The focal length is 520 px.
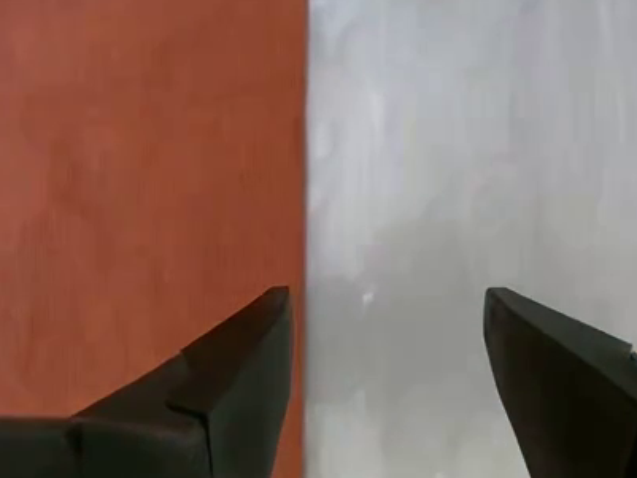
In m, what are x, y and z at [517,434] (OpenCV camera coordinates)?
(0.036, 0.035, 0.091)

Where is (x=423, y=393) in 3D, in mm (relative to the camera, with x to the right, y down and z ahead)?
(30, 44, 147)

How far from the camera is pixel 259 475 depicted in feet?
0.270

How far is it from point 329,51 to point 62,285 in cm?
10.9

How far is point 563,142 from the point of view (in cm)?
14.2

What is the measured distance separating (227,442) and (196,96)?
0.120 m

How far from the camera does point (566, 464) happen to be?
7.5 centimetres

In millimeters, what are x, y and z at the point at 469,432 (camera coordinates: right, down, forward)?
(43, 55, 144)

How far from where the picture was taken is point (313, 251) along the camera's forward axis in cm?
15.5

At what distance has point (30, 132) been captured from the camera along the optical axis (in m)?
0.166

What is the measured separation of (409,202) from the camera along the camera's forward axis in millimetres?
150

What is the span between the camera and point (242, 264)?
0.508 feet

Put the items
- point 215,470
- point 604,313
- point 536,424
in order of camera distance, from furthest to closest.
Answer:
point 604,313 > point 536,424 > point 215,470

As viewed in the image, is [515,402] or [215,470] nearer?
[215,470]

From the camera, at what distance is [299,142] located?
0.504 feet

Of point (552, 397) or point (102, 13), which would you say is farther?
point (102, 13)

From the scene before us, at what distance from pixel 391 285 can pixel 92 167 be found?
99mm

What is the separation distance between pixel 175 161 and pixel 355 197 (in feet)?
0.184

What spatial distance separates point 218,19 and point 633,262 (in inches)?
5.56

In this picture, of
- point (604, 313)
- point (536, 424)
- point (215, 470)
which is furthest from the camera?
point (604, 313)

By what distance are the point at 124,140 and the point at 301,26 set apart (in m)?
0.065

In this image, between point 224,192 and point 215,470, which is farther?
point 224,192

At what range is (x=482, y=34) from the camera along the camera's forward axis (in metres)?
0.147
